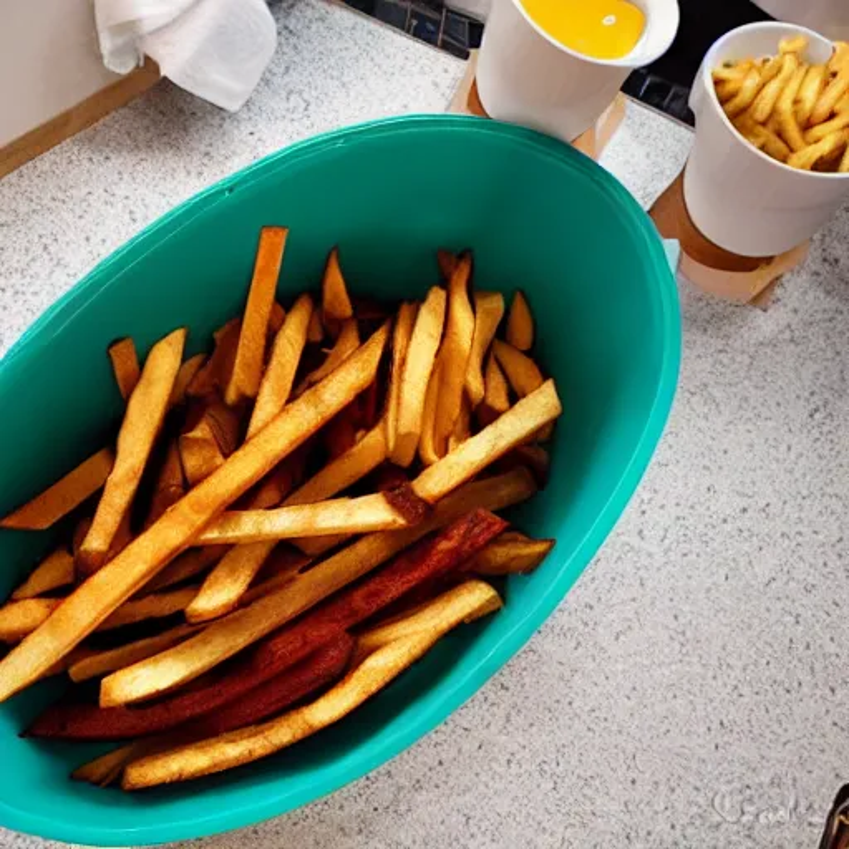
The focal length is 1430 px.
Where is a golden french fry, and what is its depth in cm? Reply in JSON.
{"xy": [299, 596], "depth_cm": 34.9}
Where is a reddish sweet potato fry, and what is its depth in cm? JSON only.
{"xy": [257, 317], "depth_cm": 37.1}
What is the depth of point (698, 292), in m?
0.47
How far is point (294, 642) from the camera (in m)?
0.34
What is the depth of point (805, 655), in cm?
42.4
